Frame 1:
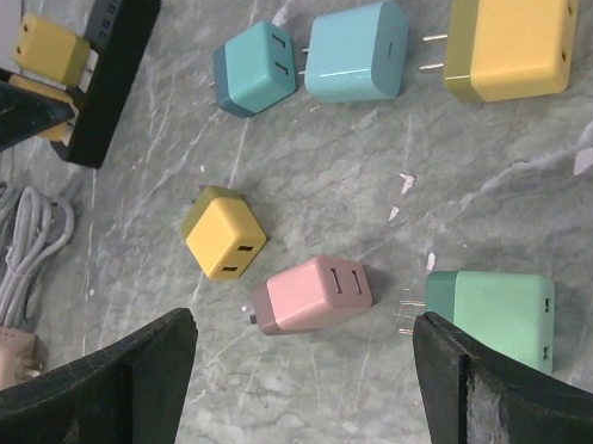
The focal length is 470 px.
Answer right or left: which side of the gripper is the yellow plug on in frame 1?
right

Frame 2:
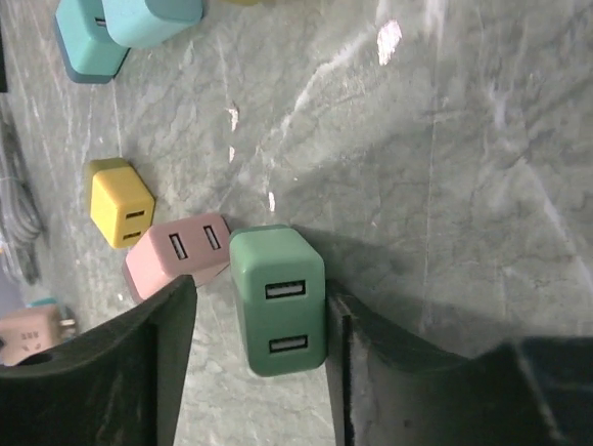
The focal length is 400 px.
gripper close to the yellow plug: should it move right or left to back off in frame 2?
right

